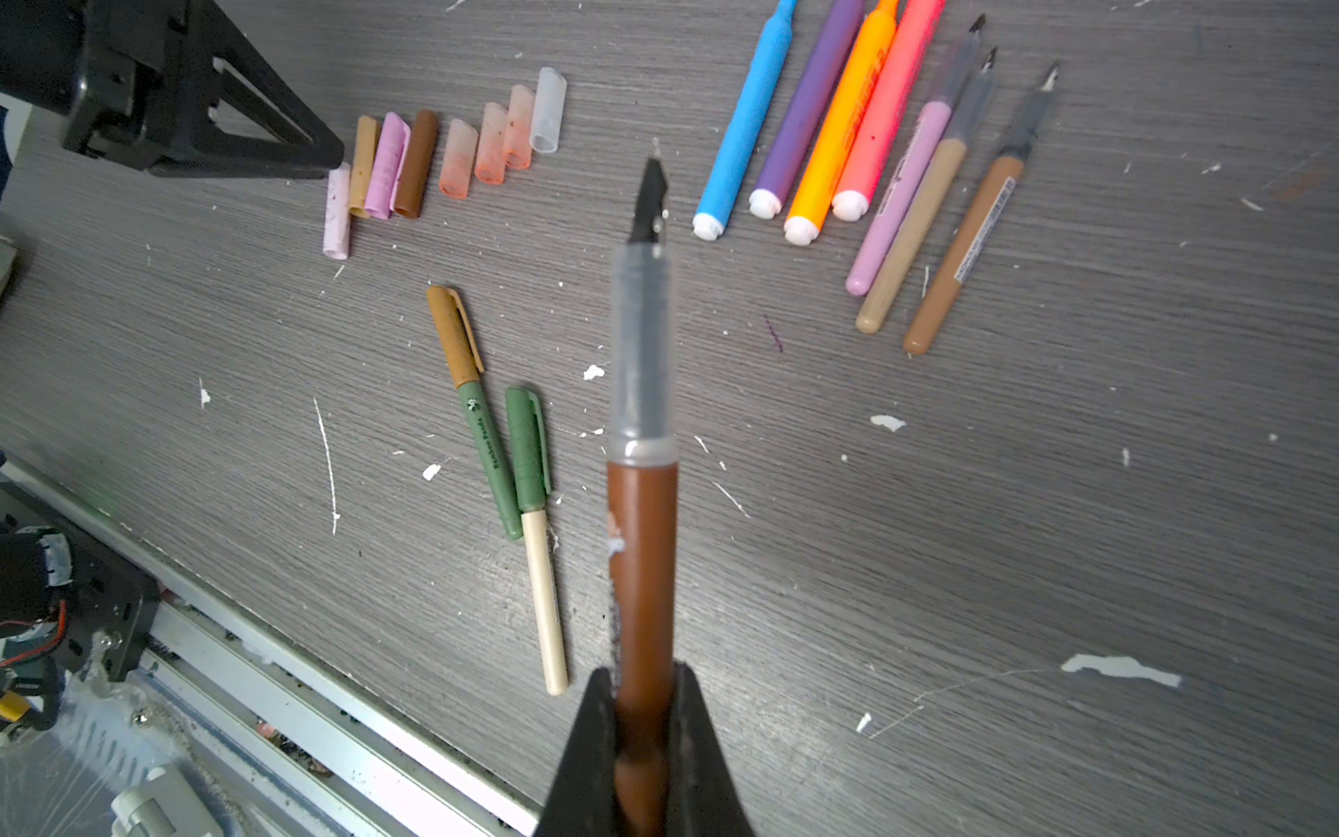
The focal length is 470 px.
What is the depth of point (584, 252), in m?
0.246
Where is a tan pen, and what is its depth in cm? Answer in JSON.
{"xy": [950, 152], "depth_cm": 19.1}
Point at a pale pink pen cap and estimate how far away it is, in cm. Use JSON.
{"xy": [462, 137], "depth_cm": 26.2}
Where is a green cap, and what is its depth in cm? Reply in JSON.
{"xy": [523, 402], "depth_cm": 23.6}
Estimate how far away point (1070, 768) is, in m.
0.169
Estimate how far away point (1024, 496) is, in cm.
18.2
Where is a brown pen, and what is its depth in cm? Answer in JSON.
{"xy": [1006, 169], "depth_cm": 18.4}
